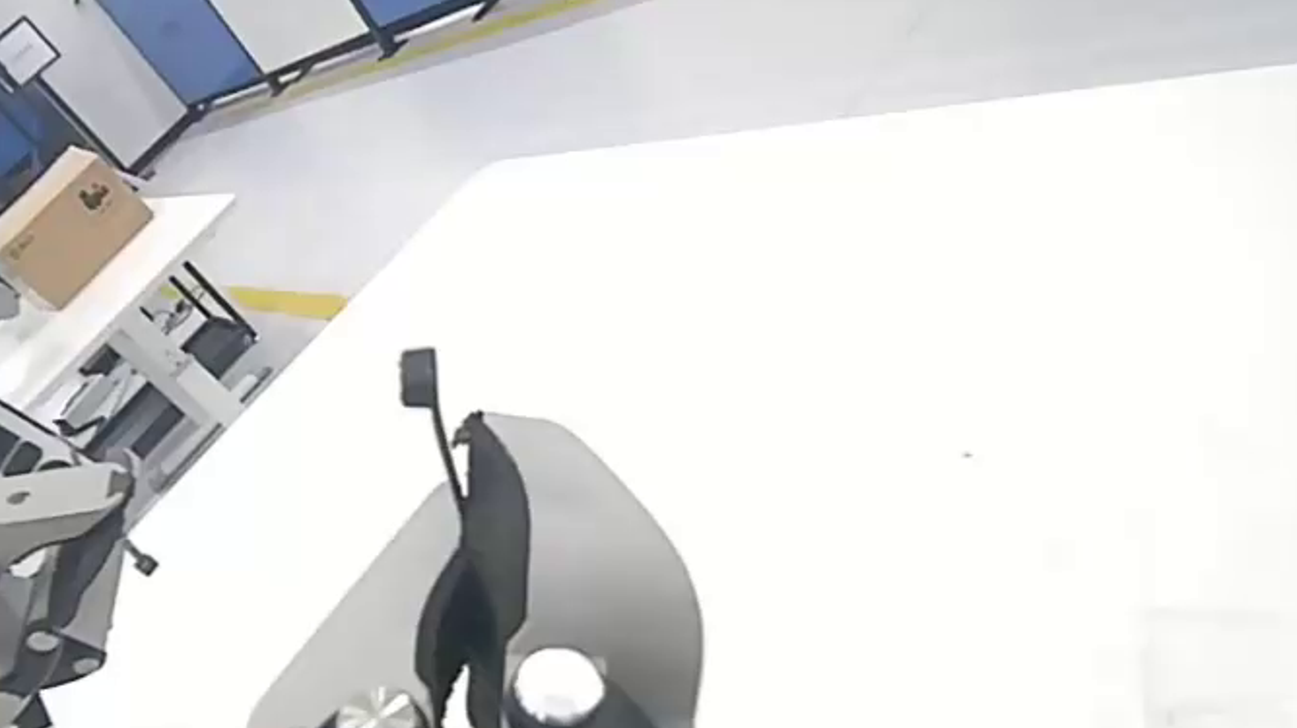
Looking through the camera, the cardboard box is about 1.58 metres away.
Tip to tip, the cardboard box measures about 0.27 metres.
